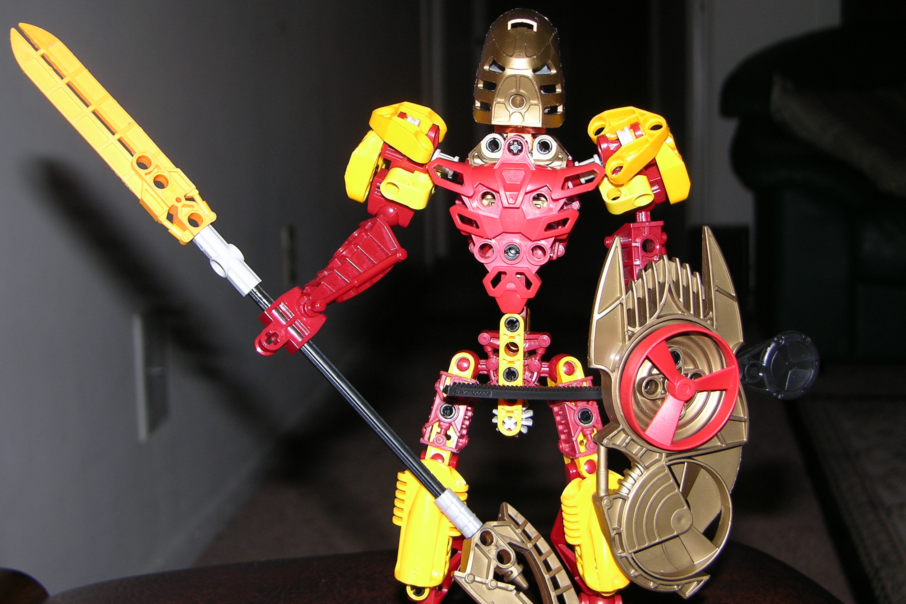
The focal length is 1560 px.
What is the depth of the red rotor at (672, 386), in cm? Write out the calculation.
Endpoints: (681, 322), (681, 450)
Actual span ≈ 3.9 cm
Apparent span = 450 - 322 = 128 px
Depth = focal length · actual span / apparent span = 1560 · 3.9 / 128 = 47.5 cm
